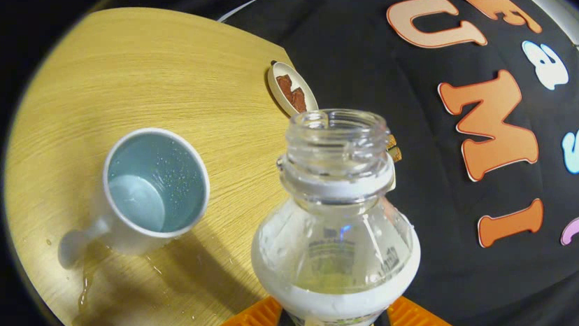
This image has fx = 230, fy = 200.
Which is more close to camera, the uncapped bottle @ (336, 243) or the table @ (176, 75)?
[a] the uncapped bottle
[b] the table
[a]
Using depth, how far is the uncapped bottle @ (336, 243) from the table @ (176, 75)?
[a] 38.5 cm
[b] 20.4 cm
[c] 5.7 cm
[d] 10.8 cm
[a]
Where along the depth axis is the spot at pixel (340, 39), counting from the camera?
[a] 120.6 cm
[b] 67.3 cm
[b]
